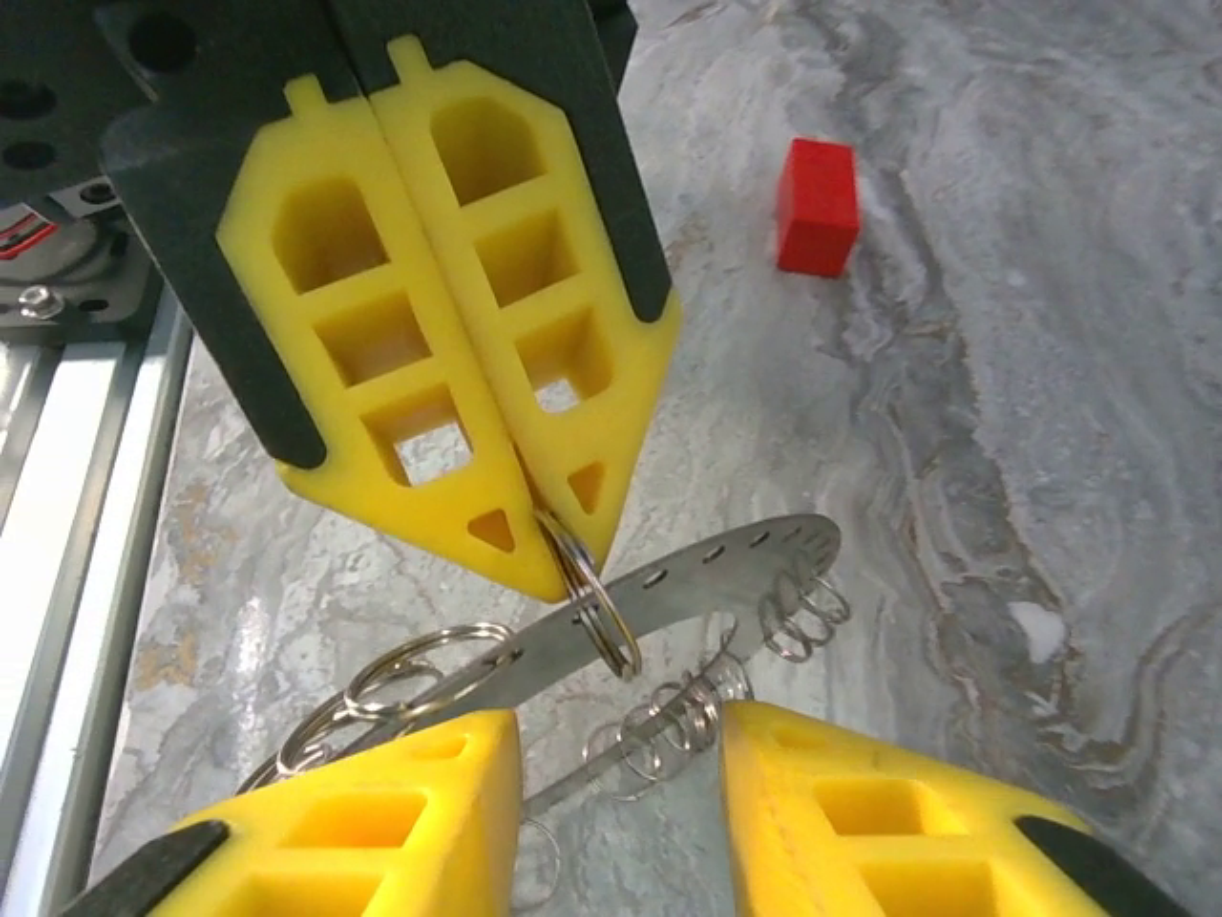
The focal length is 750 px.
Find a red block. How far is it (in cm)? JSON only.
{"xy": [816, 201], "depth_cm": 32.2}
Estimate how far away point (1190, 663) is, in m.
0.249
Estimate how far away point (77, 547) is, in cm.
24.2
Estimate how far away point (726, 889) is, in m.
0.202
